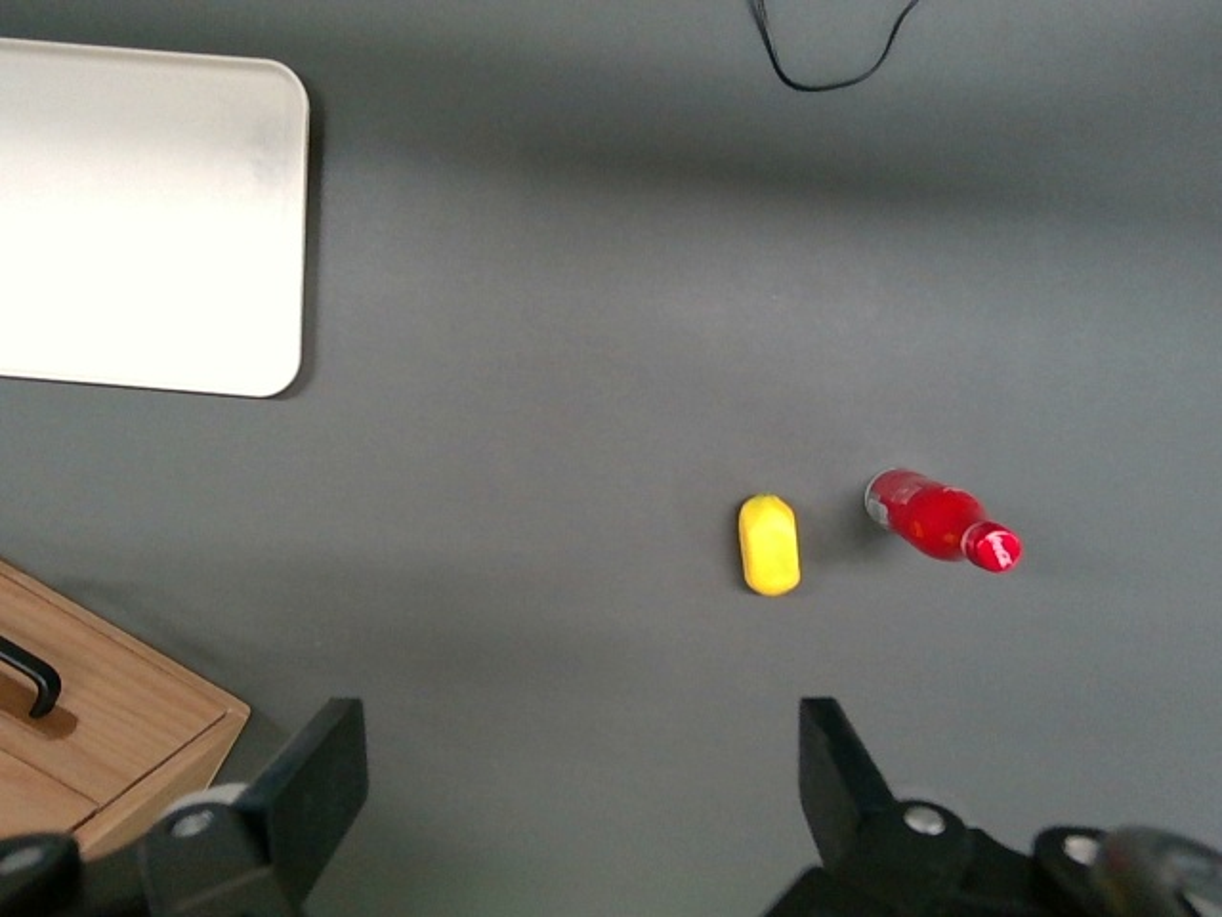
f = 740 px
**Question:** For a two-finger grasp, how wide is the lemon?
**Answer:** 4.5 centimeters

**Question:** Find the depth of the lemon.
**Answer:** 56.6 centimeters

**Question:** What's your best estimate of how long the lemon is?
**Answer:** 8.1 centimeters

